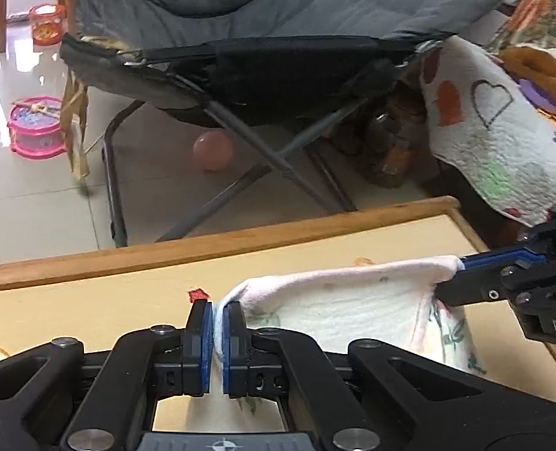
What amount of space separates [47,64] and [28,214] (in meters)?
0.760

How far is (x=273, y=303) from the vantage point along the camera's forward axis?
0.581 feet

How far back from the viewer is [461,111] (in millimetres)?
1020

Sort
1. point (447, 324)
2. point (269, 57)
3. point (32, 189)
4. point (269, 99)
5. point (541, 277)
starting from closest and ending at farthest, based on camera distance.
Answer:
point (541, 277) < point (447, 324) < point (269, 57) < point (269, 99) < point (32, 189)

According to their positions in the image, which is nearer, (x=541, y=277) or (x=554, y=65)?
(x=541, y=277)

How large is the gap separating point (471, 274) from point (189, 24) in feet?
3.009

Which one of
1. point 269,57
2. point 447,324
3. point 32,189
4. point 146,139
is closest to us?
point 447,324

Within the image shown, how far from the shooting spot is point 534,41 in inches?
47.74

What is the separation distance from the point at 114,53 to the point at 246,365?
1.671 ft

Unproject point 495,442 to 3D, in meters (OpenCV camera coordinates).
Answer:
(0.036, 0.035, 0.060)

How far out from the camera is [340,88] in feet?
2.295

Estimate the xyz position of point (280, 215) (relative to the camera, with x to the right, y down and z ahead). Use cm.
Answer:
(0.7, -2.4, 109.1)

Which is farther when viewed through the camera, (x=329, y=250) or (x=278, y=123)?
(x=278, y=123)

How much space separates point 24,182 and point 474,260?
1035mm

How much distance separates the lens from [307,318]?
0.628 feet

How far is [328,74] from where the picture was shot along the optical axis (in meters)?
0.664

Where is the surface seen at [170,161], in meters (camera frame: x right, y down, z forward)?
(-0.277, -0.166, 1.135)

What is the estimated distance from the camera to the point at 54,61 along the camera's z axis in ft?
4.555

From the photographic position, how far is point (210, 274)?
0.319 m

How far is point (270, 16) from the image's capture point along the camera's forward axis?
0.975 metres

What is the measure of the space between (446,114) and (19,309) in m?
1.067

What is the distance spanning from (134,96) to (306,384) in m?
0.600
